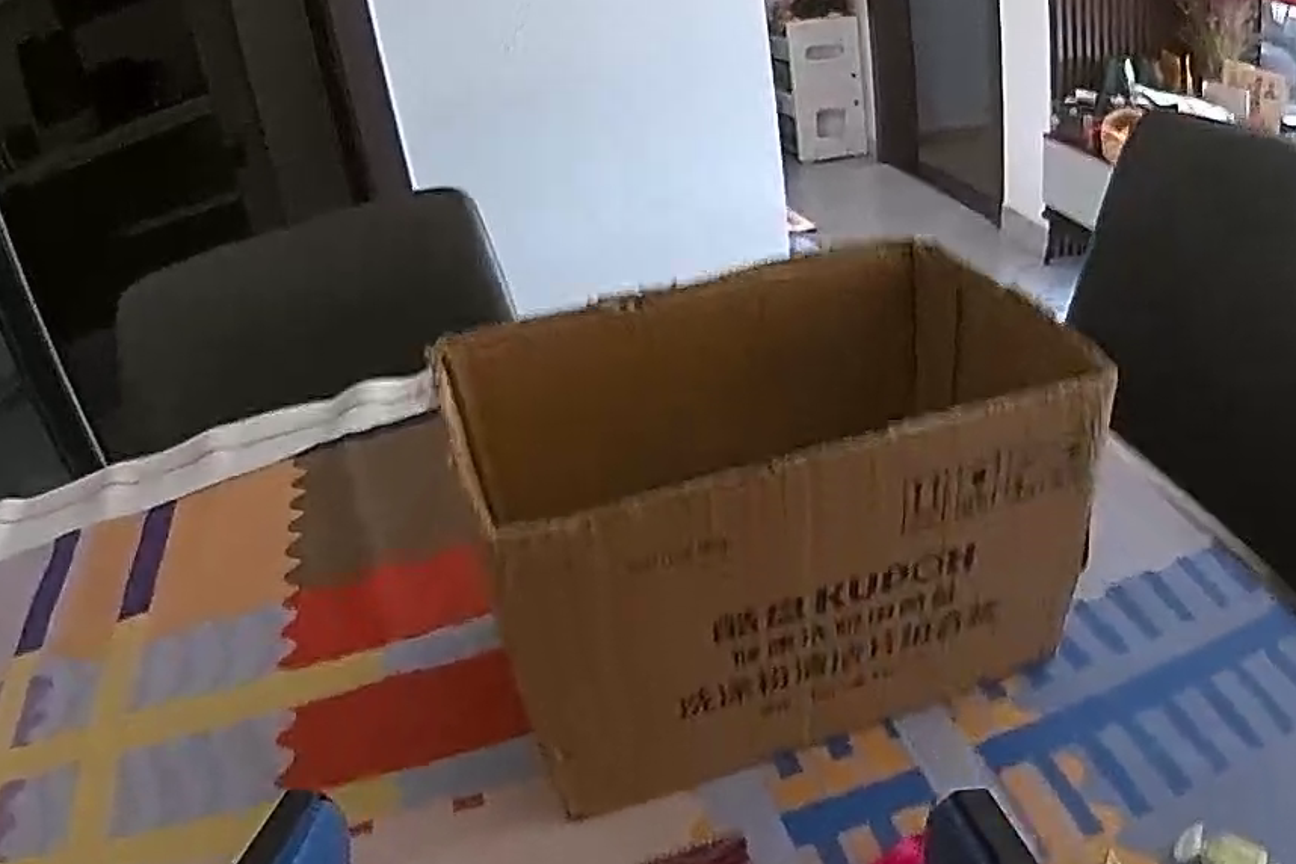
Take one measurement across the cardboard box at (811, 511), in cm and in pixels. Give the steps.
Physical size ≈ 20.5 cm
Edge pixels: (742, 273), (872, 723)
Apparent size = √((872 − 742)² + (723 − 273)²) = 468 px
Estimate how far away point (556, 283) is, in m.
1.500
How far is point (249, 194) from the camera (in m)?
1.531
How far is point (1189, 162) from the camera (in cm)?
70.8
